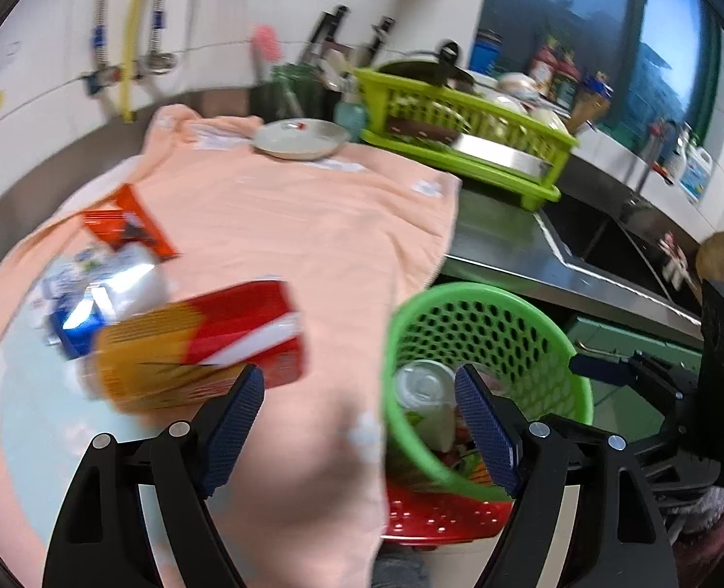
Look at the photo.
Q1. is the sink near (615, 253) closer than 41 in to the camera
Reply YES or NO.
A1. YES.

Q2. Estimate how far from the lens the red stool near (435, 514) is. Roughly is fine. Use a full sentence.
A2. The z-distance from the camera to the red stool near (435, 514) is 15 in.

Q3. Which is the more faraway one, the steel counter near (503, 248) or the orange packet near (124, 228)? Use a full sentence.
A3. Depth comparison of the steel counter near (503, 248) and the orange packet near (124, 228): the farther is the steel counter.

